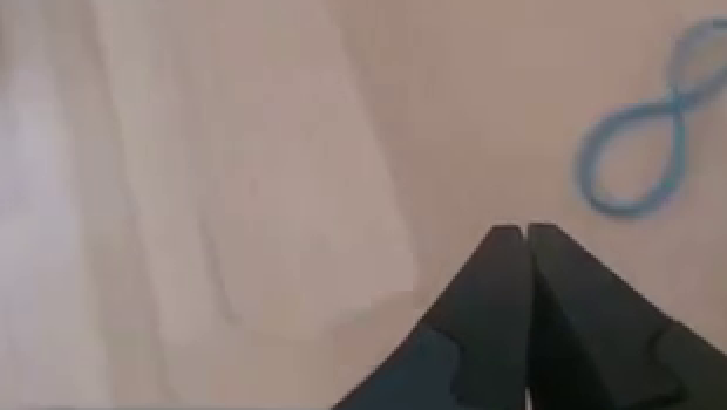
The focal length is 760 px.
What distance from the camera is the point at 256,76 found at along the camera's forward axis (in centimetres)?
26.1

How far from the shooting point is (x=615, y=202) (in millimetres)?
198

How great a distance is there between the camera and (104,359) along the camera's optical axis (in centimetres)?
27.3

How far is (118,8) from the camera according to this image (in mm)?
297

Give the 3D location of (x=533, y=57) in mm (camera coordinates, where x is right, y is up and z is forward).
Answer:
(49, 43, 215)

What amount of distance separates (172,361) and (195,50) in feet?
0.351

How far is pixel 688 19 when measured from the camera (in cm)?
19.6

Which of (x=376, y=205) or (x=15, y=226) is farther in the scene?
(x=15, y=226)

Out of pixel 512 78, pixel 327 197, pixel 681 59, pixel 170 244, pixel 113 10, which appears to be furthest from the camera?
pixel 113 10

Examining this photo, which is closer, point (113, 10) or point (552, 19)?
point (552, 19)

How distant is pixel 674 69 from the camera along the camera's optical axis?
0.643 ft

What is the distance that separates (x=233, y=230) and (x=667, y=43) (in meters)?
0.146

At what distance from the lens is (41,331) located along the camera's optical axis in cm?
28.9

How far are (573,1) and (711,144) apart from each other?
0.188ft

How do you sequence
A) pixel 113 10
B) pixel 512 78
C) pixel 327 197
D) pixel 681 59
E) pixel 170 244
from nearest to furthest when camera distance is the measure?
pixel 681 59 → pixel 512 78 → pixel 327 197 → pixel 170 244 → pixel 113 10

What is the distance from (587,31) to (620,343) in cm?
15.7

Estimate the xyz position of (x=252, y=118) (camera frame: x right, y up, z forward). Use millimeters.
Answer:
(-36, 29, 259)

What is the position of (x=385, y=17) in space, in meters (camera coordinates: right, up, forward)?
(0.008, 0.060, 0.241)

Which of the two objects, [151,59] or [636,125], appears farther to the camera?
[151,59]

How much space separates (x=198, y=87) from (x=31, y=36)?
93 mm

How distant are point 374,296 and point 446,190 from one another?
38 mm

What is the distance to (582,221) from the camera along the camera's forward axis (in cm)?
20.2

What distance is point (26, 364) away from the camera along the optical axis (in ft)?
0.951
